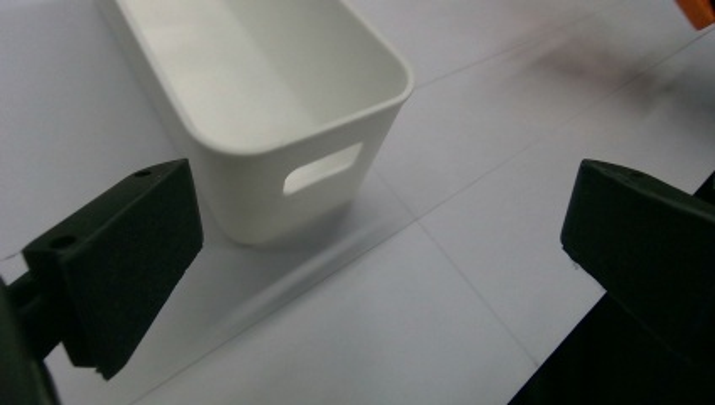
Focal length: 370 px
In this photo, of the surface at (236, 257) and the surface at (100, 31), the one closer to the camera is the surface at (236, 257).
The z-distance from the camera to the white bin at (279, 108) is 25.6 centimeters.
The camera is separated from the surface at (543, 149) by 29.2 centimeters.
